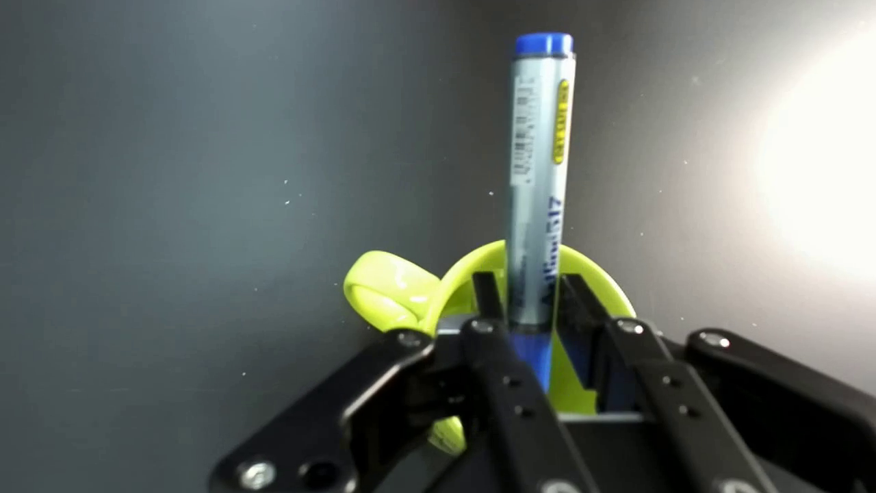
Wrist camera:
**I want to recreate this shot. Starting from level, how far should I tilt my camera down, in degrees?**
68

